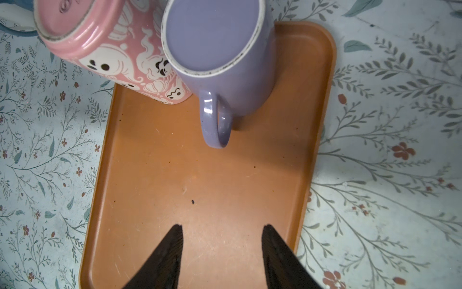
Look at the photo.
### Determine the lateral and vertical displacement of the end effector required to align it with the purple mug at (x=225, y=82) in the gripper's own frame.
0.003 m to the right; 0.071 m up.

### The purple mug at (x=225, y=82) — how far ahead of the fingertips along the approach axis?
0.053 m.

